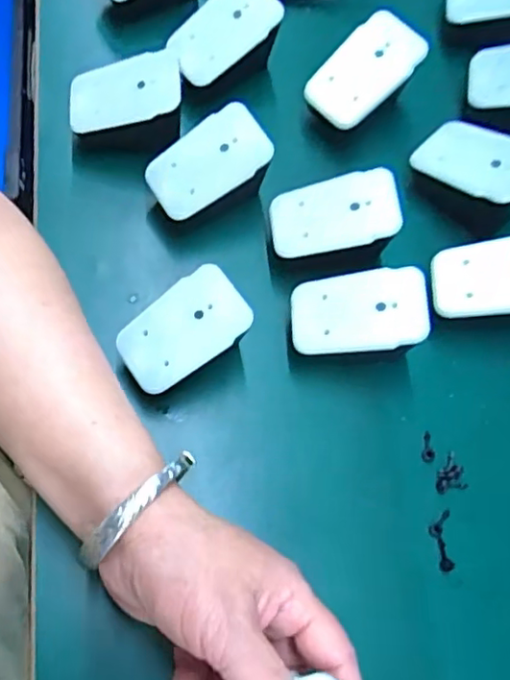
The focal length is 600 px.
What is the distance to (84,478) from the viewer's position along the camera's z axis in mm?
235

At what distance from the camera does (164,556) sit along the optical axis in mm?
215

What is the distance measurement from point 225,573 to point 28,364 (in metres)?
0.119

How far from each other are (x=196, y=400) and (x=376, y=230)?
13.6 cm

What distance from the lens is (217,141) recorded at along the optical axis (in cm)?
37.2

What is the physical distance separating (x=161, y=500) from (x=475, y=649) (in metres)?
0.192

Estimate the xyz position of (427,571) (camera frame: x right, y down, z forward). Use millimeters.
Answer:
(91, 124, 318)

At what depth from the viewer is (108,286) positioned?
1.208 ft

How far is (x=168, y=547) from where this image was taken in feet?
0.712

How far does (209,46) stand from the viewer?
411 mm

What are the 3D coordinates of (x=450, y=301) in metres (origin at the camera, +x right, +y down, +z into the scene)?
(0.107, -0.018, 0.363)

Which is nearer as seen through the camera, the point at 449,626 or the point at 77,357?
the point at 77,357

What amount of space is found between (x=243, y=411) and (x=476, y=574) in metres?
0.152

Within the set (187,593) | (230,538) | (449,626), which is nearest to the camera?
(187,593)

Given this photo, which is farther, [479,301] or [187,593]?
[479,301]

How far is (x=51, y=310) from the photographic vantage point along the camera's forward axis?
0.853 ft

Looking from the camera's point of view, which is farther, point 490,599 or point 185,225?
point 185,225

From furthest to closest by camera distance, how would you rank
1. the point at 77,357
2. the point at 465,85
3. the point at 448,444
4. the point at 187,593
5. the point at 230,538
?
the point at 465,85
the point at 448,444
the point at 77,357
the point at 230,538
the point at 187,593

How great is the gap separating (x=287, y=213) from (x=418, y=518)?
0.612ft

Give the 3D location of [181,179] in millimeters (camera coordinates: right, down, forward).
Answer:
(-45, -90, 370)

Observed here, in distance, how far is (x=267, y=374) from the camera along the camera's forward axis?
0.363m

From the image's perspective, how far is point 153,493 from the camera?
0.229 m

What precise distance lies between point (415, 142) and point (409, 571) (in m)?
0.259
